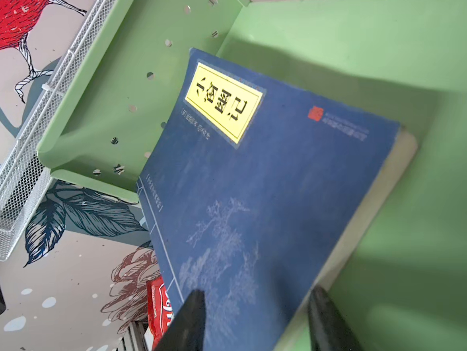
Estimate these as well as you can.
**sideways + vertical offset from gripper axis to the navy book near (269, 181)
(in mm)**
To line the gripper up with the navy book near (269, 181) in its own frame, it should move 5mm to the right and 20mm up.

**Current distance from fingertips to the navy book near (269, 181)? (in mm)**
The Euclidean distance from the gripper fingertips to the navy book near (269, 181) is 47mm.

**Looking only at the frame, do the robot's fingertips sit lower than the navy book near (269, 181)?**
Yes.

